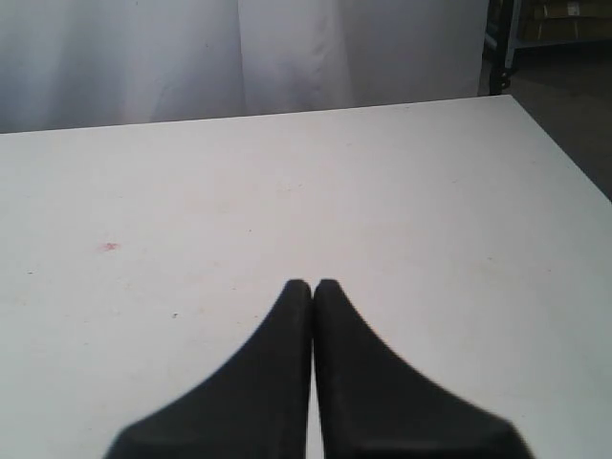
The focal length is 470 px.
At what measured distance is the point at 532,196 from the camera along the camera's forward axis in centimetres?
46.1

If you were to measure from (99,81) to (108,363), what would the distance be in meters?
0.59

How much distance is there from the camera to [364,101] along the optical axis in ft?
2.61

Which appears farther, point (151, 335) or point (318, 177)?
point (318, 177)

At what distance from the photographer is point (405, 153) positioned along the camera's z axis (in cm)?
55.4

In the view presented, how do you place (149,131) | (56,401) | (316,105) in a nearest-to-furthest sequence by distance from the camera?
(56,401)
(149,131)
(316,105)

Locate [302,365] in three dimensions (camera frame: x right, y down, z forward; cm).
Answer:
(0.0, 2.6, 7.8)

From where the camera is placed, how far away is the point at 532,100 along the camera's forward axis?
217.2 cm

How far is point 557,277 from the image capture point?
370 millimetres

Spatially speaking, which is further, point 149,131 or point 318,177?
point 149,131

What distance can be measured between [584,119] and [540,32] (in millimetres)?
653

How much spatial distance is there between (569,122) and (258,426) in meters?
2.24

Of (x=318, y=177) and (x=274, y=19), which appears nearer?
(x=318, y=177)

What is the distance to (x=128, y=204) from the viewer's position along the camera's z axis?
20.15 inches

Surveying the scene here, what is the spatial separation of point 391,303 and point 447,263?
0.218ft

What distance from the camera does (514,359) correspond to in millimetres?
312

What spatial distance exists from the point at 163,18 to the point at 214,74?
0.358ft

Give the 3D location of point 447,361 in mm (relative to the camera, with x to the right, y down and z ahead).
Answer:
(94, 101, 315)

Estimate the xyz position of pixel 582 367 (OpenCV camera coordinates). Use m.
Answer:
(0.177, 0.100, 0.303)

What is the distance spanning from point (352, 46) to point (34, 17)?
0.50 meters

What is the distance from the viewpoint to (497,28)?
0.84m

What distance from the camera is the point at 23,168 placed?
601 mm

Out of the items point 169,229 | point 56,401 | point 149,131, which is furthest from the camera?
point 149,131
